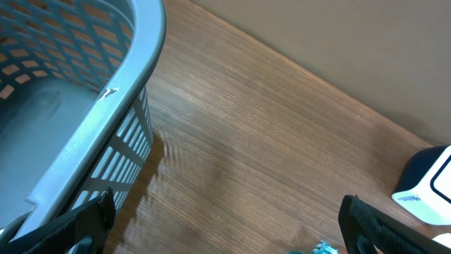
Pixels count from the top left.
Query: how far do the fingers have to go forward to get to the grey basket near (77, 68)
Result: 25.4 cm forward.
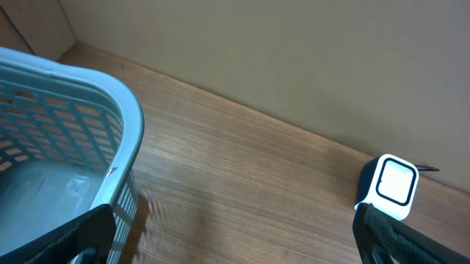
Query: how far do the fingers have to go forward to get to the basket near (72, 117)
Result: 20.5 cm forward.
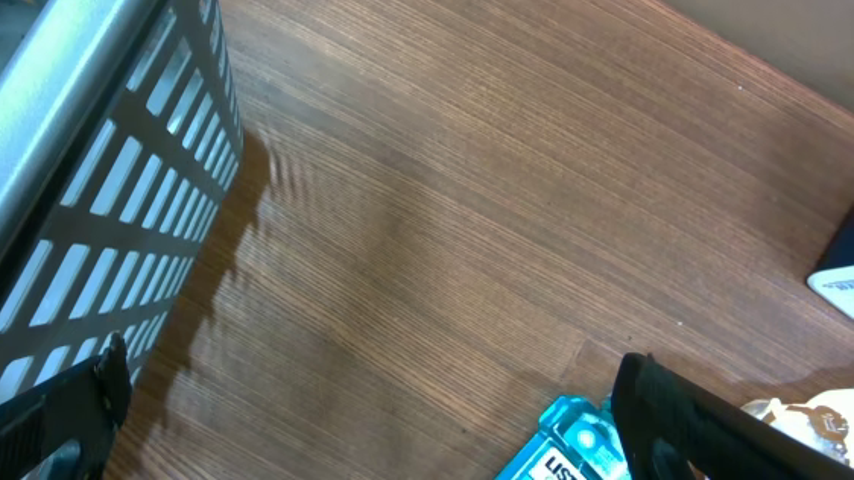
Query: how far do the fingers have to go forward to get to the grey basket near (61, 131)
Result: 1.4 cm forward.
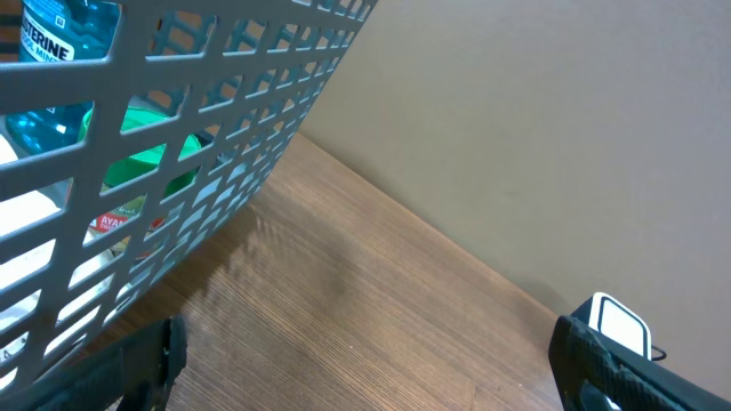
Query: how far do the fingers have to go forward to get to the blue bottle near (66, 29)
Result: 19.9 cm forward.
